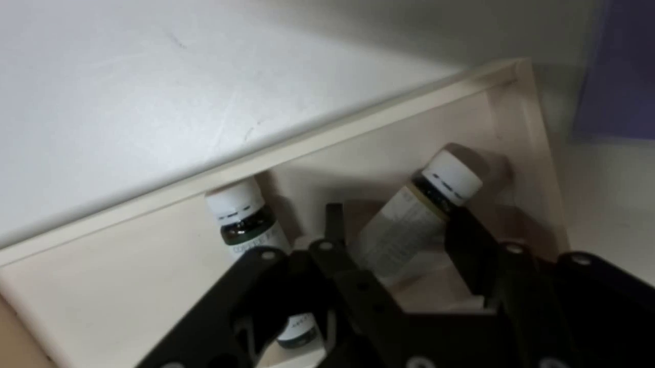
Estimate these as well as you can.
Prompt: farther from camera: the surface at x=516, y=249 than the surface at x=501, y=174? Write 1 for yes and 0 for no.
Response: 0

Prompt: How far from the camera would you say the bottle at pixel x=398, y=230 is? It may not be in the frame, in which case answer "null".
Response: 152 millimetres, roughly.

